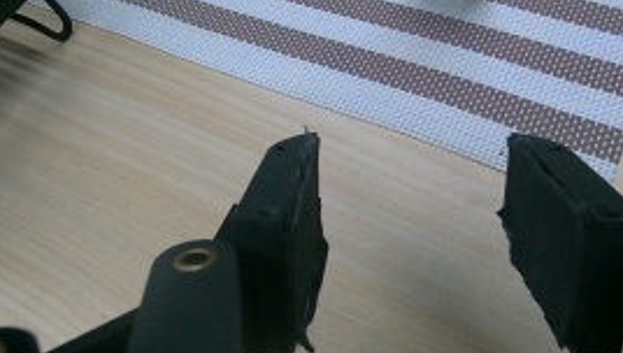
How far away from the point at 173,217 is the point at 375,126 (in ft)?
0.223

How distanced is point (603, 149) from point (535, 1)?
5.9 centimetres

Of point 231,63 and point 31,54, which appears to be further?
point 31,54

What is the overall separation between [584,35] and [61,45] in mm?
194

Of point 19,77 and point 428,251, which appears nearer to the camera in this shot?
point 428,251

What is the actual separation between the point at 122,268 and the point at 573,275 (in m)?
0.131

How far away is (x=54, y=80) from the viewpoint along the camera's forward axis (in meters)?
0.198

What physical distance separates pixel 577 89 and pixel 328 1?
3.64 inches

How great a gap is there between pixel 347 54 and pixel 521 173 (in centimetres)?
10.2

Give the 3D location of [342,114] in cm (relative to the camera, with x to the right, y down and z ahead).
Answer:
(1.0, -2.0, 16.2)

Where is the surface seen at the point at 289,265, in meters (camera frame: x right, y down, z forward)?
(-0.003, 0.013, 0.075)

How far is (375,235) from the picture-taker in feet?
0.469

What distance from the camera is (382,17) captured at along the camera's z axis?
0.573 feet

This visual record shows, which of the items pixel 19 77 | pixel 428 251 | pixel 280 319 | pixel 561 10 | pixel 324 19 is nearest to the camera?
pixel 280 319

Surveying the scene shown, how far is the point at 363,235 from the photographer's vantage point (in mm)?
144

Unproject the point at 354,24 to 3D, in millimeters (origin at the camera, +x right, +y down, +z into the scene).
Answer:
(15, -54, 176)

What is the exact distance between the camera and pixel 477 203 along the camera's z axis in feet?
0.457

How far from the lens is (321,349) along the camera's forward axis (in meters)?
0.134

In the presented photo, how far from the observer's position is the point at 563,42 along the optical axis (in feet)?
0.502

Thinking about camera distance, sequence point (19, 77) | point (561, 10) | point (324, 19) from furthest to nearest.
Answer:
point (19, 77), point (324, 19), point (561, 10)

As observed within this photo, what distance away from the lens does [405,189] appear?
146 millimetres

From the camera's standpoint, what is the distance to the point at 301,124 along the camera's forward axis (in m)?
0.164
